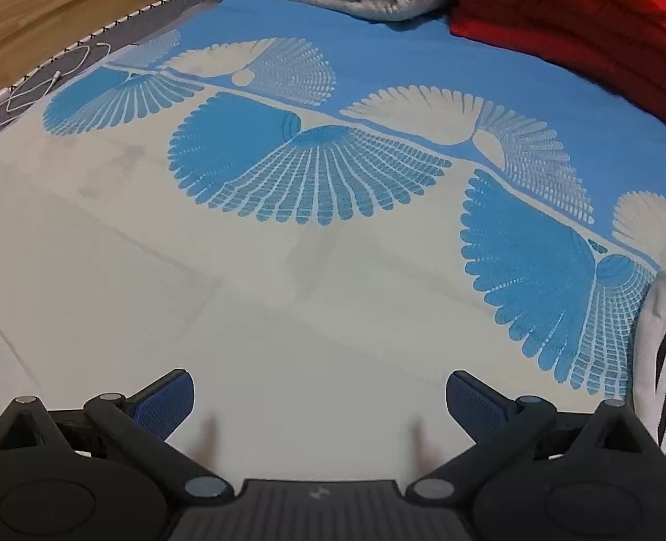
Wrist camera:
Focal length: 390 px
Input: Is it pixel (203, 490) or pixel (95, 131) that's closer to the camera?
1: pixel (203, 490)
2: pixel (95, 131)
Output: 1
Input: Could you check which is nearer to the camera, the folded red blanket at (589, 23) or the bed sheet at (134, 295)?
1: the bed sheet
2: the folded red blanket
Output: 1
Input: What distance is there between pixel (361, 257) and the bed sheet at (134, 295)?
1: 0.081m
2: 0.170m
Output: 2
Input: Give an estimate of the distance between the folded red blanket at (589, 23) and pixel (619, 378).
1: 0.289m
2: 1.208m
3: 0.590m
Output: 3
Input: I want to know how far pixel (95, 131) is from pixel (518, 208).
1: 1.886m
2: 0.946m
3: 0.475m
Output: 3
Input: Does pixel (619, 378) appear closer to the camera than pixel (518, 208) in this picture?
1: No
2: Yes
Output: 2
